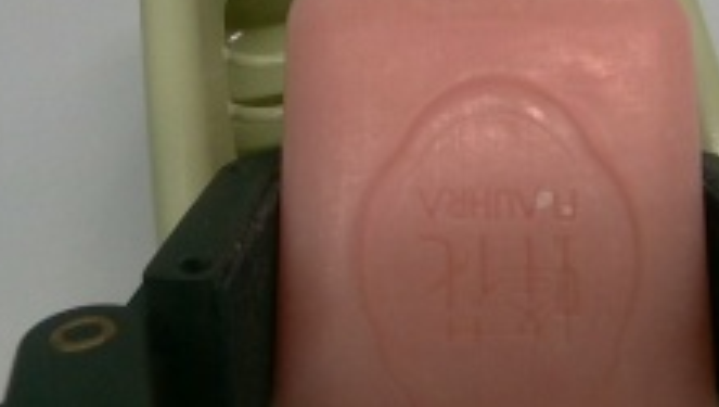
Question: Find the distance between the surface at (x=668, y=30) and the pink soap at pixel (x=499, y=271). Tell me briefly.
Answer: Straight line: 1.4 inches.

Question: Tell me how far into the scene the surface at (x=255, y=27) sits, measured from the camera. Answer in a sentence.
Answer: The camera is 5.1 inches from the surface at (x=255, y=27).

Question: Please report the distance between the lens and the pink soap at pixel (x=499, y=271). Tell me briefly.
Answer: Roughly 3.0 inches.

Question: What is the distance between the surface at (x=69, y=210) and the surface at (x=642, y=398), measured point to point? Tell me briefly.
Answer: 4.2 inches or so.

